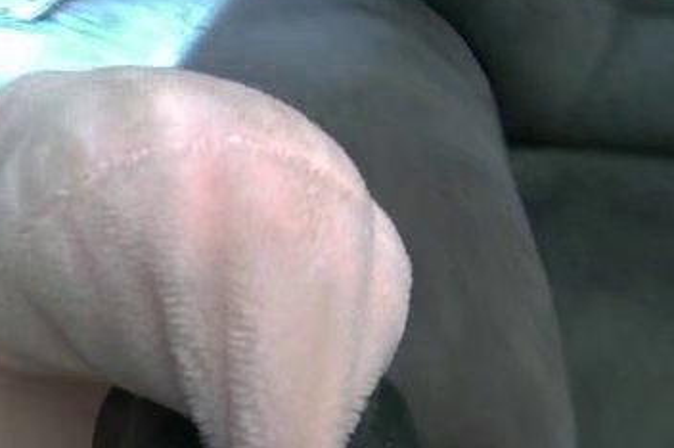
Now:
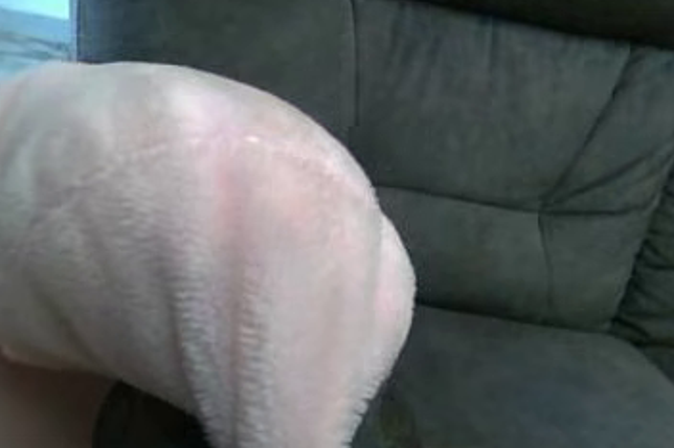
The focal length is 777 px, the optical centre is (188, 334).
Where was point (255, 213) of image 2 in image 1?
moved
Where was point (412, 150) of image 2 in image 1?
out of view
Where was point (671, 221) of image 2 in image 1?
out of view
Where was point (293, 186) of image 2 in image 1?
moved
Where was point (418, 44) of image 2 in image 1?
out of view
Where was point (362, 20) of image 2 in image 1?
out of view
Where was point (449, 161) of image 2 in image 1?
out of view
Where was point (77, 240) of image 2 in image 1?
moved
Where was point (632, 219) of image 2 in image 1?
out of view
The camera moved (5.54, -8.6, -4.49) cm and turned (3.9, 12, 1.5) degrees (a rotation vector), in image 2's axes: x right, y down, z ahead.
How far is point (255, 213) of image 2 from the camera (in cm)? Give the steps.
Match in image 1: it moved, so can't triangulate
Depth ≈ 6.5 cm
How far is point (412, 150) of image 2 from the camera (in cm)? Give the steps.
Match in image 1: out of view, so can't triangulate
Depth ≈ 80.5 cm
